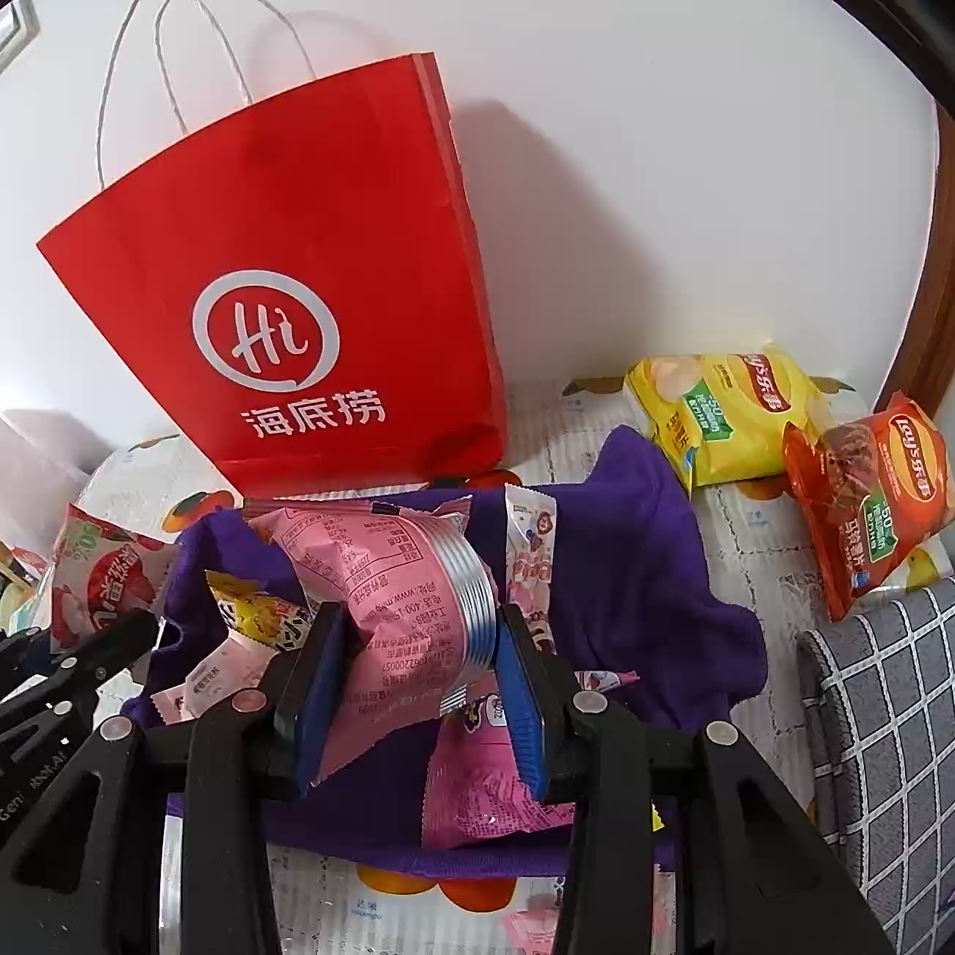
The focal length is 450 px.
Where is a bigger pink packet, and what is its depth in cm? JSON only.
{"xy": [380, 565], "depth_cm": 10.9}
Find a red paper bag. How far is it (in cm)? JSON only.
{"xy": [282, 273], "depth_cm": 18.8}
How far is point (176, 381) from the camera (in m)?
0.253
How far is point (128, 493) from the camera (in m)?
0.426
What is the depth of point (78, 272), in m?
0.174
